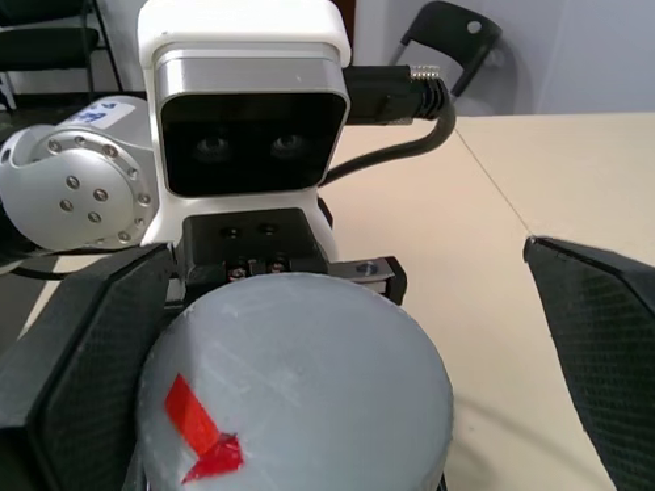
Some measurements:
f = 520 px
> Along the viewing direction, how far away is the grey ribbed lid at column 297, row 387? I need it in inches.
2.9 inches.
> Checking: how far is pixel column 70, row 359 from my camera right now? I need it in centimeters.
5.9 centimeters.
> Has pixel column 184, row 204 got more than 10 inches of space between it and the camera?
No.
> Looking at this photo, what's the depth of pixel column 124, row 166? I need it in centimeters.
20.2 centimeters.
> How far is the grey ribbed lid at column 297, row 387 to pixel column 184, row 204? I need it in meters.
0.083 meters.
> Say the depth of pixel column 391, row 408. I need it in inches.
2.9 inches.
